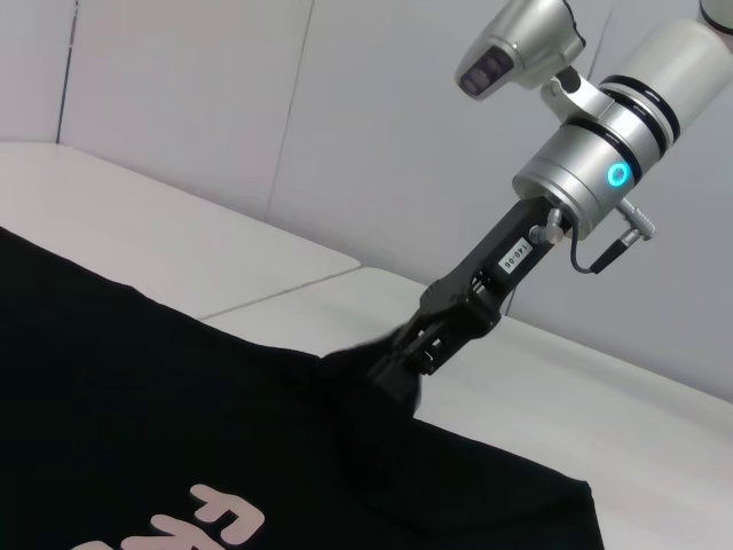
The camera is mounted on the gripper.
Depth to the pale wall near x=229, y=103, please. Give it in cm.
Approx. 93.9 cm
